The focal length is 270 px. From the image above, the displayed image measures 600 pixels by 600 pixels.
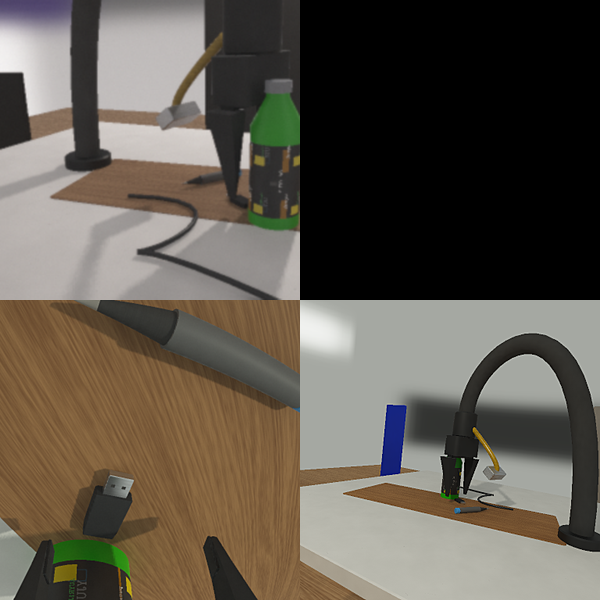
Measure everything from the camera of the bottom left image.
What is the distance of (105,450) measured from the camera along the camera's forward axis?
12.0 cm

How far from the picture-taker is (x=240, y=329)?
0.098m

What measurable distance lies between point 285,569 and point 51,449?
239mm

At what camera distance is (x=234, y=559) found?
19.3 centimetres

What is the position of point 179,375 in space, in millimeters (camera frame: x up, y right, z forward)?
(30, 12, 106)

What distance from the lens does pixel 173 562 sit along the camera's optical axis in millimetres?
181

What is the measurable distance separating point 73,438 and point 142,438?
3.0 centimetres

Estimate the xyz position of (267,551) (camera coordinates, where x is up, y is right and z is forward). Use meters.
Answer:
(-0.080, 0.097, 0.196)

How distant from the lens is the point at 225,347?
0.087 metres

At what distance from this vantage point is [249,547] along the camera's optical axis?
0.611 feet

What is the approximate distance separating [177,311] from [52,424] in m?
0.067

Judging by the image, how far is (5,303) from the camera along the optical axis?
7.8 cm

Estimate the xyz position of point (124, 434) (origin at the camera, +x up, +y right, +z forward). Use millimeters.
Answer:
(7, -11, 117)

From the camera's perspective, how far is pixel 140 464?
12.8cm

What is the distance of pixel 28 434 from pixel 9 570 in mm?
124

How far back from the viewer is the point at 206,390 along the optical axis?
0.111m
